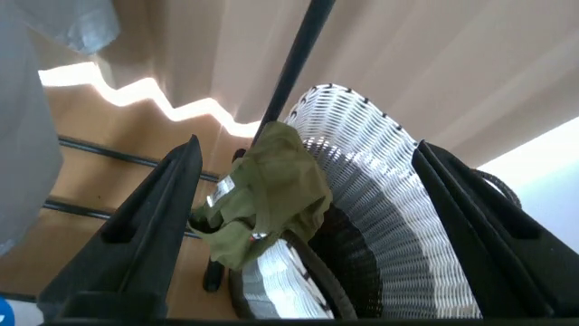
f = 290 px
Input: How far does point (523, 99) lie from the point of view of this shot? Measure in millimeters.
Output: 699 mm
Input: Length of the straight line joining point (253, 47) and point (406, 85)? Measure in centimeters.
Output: 38.3 cm
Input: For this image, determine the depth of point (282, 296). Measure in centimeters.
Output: 37.7 cm
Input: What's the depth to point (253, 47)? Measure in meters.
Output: 0.646 m
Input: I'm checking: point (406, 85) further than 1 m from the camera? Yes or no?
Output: No
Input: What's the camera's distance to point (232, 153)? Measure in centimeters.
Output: 86.4 cm
